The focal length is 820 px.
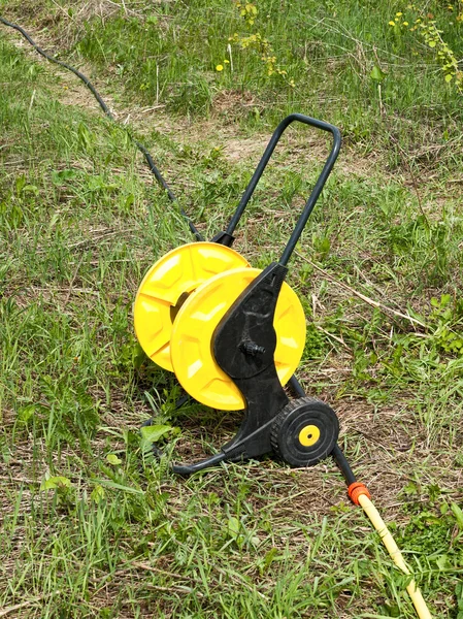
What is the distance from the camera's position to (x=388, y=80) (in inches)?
205

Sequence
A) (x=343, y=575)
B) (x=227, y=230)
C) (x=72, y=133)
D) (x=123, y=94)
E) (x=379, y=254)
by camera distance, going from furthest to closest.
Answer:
(x=123, y=94)
(x=72, y=133)
(x=379, y=254)
(x=227, y=230)
(x=343, y=575)

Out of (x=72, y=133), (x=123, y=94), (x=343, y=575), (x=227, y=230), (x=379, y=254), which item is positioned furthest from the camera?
(x=123, y=94)

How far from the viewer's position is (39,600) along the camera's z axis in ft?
7.18

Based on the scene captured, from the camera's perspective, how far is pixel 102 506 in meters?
2.42

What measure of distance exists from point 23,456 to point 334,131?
1.46 m

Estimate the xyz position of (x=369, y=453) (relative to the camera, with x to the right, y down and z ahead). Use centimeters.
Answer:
(48, 50, 283)

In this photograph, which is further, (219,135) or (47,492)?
(219,135)

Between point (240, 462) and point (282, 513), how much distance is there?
0.79 ft

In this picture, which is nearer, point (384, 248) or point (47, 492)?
point (47, 492)

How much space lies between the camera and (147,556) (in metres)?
2.32

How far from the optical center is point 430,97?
199 inches

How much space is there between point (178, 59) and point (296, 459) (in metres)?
3.98

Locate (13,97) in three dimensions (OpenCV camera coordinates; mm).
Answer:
(-1398, -1361, 5277)

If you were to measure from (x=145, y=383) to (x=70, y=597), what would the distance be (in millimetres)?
1052

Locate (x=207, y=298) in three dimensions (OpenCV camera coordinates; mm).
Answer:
(-74, -34, 2559)

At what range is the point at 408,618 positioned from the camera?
2191mm

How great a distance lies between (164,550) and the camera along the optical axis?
2.34 metres

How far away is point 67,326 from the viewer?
10.5 ft

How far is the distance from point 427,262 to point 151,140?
7.05ft

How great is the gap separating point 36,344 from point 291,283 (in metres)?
1.19

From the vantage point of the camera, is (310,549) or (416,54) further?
(416,54)

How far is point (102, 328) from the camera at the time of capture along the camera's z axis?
10.6ft
